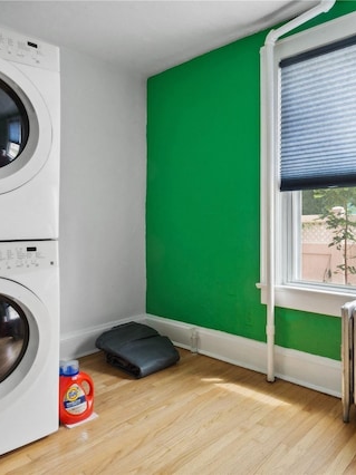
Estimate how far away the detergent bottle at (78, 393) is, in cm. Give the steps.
Edges: (75, 360), (74, 425)
True size ≈ 31.8 cm
Apparent size = √((75 − 74)² + (425 − 360)²) = 65 px
Focal length ≈ 360 px
Depth = focal length × true size / apparent size = 360 × 31.8 / 65 = 176.1 cm
